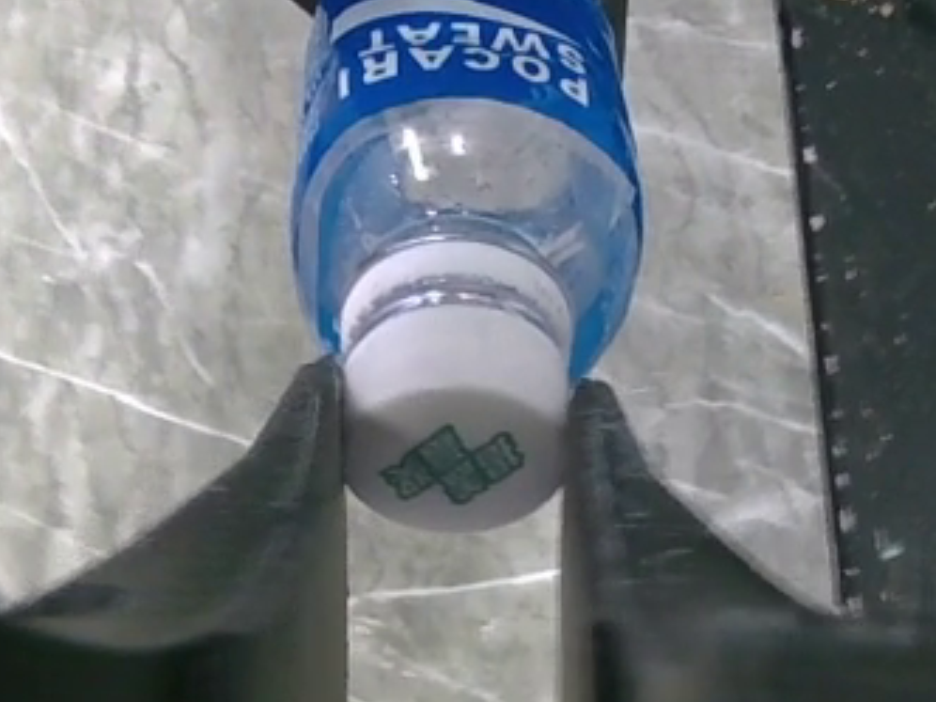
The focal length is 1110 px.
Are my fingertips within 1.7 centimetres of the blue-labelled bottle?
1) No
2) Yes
1
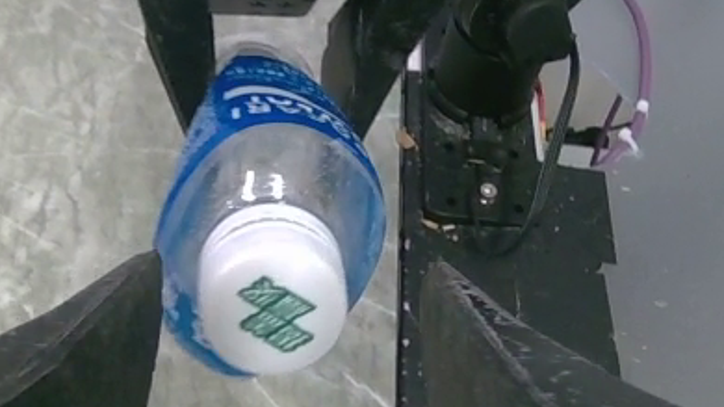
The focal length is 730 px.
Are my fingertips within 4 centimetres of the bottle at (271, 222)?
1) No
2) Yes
2
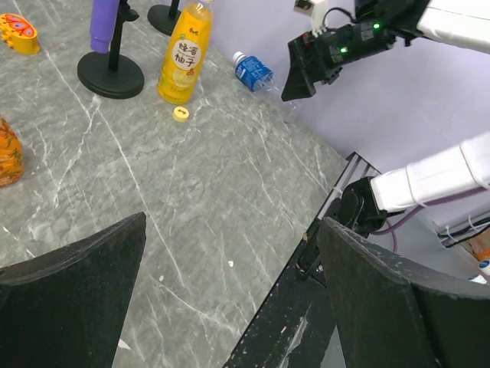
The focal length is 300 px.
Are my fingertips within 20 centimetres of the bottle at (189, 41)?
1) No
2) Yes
1
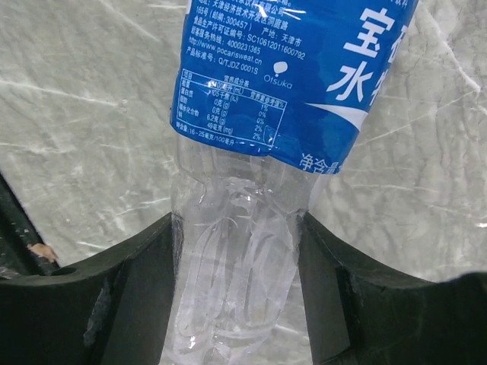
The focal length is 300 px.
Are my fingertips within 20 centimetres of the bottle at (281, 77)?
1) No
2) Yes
2
